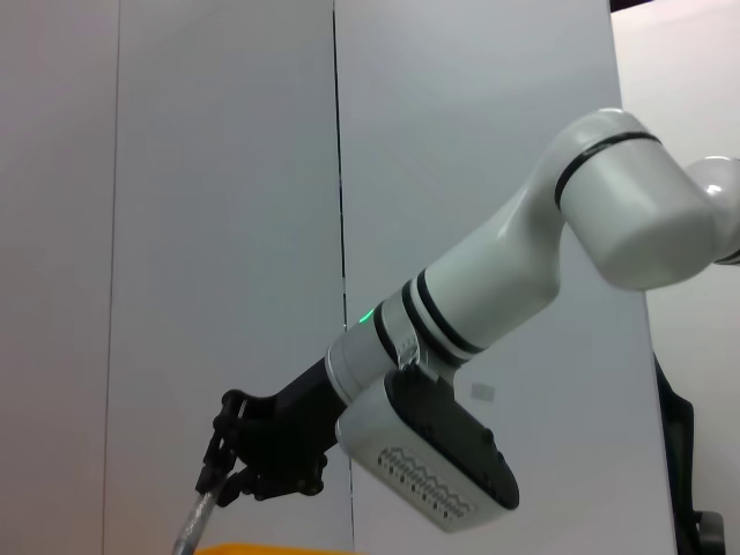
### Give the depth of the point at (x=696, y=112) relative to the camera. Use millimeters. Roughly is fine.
2448

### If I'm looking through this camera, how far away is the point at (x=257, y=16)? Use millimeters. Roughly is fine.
961

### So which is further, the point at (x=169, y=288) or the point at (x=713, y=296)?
point at (x=713, y=296)

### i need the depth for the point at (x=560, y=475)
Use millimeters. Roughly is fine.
848

